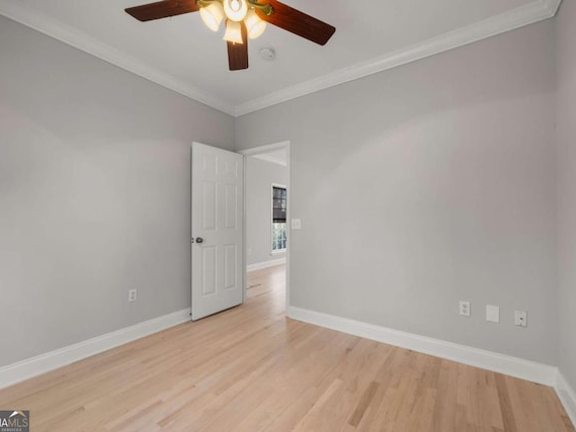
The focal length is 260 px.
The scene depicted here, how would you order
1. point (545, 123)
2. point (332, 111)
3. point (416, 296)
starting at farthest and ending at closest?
point (332, 111) > point (416, 296) > point (545, 123)

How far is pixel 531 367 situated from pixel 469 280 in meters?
0.69

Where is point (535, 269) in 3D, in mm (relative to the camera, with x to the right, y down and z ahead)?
(1807, 392, 1915)

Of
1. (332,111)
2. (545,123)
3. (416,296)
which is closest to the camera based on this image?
(545,123)

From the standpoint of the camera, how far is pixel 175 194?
298cm

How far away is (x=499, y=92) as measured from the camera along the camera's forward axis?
2037mm

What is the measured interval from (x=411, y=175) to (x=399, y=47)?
3.83 feet

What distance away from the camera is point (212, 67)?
107 inches

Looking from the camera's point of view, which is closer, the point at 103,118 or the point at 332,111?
the point at 103,118

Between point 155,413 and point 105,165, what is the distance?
204 centimetres

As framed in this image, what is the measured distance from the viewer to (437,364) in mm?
2131

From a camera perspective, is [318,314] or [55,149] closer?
[55,149]

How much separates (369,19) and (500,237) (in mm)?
1972

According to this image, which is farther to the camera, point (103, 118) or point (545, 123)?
point (103, 118)

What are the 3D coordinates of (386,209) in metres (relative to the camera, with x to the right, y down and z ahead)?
(0.95, -0.06, 2.54)

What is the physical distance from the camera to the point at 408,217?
7.92 ft

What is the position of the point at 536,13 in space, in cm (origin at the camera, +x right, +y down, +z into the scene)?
(179, -146, 189)

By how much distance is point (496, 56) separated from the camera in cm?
206

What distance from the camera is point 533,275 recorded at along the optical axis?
6.29ft

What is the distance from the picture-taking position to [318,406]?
5.48 feet

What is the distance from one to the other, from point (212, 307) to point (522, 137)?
11.2 feet

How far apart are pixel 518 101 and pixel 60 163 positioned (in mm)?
3609

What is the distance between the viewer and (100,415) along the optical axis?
5.21 feet
